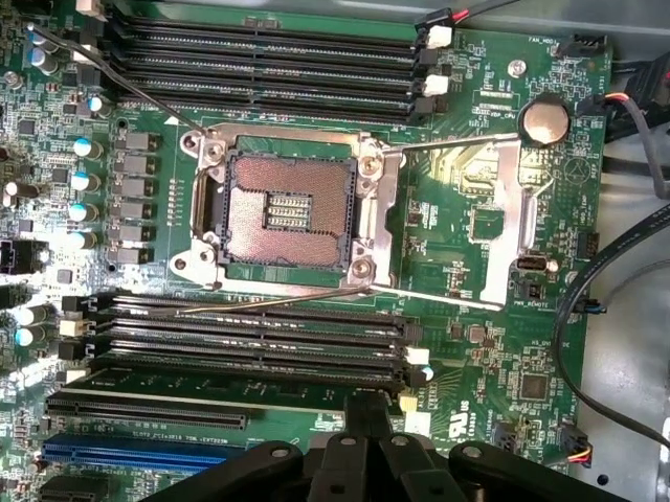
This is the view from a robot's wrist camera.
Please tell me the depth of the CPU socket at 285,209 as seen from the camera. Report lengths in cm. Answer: 18.8
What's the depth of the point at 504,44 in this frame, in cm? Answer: 18.8
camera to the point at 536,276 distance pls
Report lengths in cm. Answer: 19.1
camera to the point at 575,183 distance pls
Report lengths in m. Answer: 0.191
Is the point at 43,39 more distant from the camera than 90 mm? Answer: yes
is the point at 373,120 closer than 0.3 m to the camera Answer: yes
